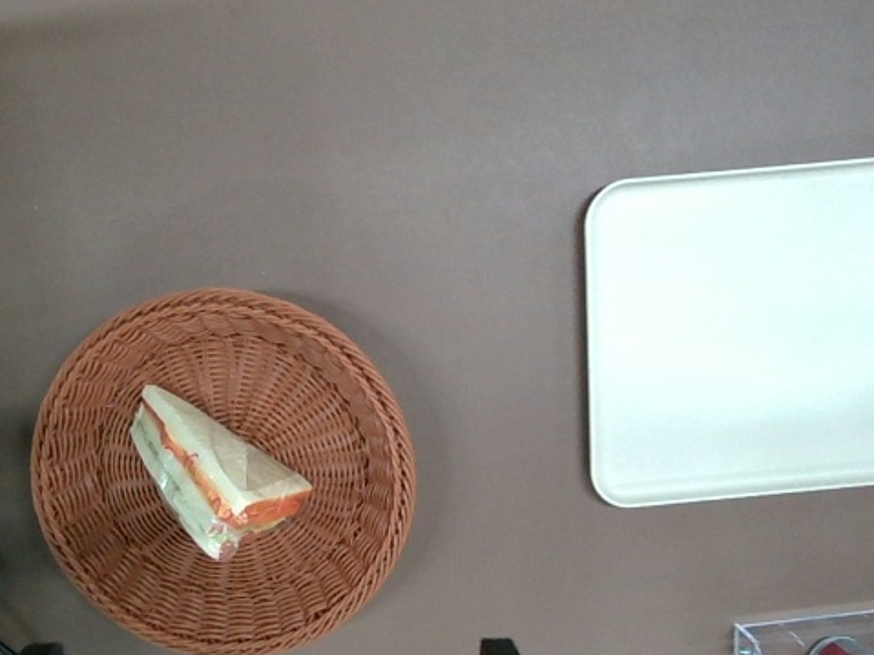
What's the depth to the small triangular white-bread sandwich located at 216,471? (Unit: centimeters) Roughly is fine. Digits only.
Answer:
48
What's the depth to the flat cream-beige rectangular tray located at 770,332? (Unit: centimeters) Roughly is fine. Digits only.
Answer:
57
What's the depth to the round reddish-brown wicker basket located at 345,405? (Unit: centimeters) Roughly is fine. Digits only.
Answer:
57
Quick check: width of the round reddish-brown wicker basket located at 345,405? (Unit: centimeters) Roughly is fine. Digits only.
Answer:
29
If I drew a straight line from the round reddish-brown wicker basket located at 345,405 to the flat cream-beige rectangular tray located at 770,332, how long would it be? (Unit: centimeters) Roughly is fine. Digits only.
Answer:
35
